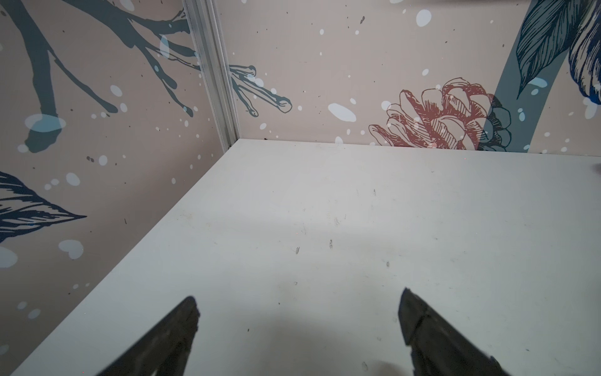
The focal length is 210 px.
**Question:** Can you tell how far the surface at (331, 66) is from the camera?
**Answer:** 42.3 centimetres.

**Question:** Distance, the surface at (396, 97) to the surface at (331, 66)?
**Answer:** 14.4 centimetres.

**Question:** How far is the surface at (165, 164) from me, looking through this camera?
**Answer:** 36.7 centimetres.

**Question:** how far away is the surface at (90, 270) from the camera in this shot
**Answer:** 26.6 centimetres.

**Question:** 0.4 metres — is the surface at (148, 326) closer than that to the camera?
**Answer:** Yes.

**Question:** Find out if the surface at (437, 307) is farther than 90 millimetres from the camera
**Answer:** Yes.

